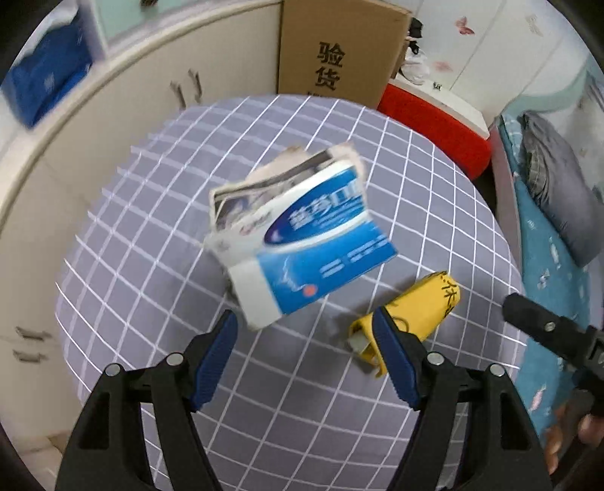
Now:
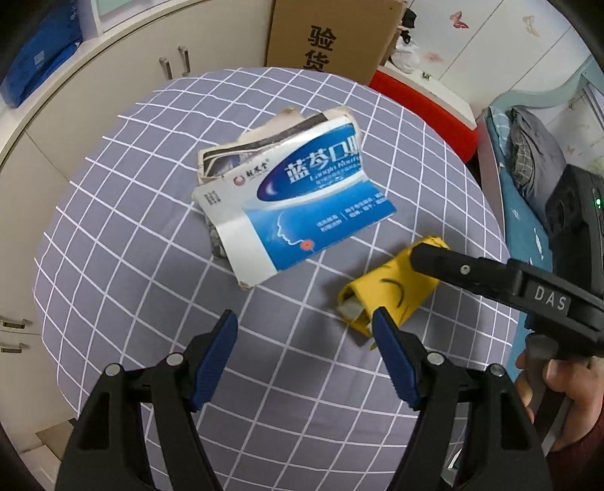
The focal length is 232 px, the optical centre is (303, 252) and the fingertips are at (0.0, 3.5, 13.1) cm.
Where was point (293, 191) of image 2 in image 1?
[298, 235]
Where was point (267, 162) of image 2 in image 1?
[271, 211]
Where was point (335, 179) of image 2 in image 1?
[339, 221]
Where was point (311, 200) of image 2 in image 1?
[316, 244]
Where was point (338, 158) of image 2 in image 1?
[340, 202]
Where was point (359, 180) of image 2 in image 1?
[362, 221]
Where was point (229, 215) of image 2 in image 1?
[239, 258]
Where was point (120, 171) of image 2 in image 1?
[136, 206]
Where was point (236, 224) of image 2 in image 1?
[246, 266]
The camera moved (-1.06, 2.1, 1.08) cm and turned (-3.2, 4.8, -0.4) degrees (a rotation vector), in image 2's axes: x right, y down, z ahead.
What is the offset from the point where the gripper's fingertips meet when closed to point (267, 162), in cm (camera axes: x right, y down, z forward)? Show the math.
Same point in image 1: (271, 211)
Lens distortion: too large to triangulate
Estimated depth ≈ 13.9 cm
Right of the camera ≈ -2.3 cm
Down from the camera ≈ -5.7 cm
From the fingertips = (right, down, depth) - fingertips = (-2.3, -5.7, 13.9) - (0.0, 3.5, 13.1) = (-2.3, -9.2, 0.8) cm
Between the fingers? no
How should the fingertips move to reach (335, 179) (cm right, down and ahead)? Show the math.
Same point in image 1: (339, 221)
Lens distortion: too large to triangulate
Estimated depth ≈ 16.0 cm
Right of the camera ≈ 2.3 cm
Down from the camera ≈ -5.3 cm
From the fingertips = (right, down, depth) - fingertips = (2.3, -5.3, 16.0) - (0.0, 3.5, 13.1) = (2.3, -8.8, 2.9) cm
Between the fingers? no
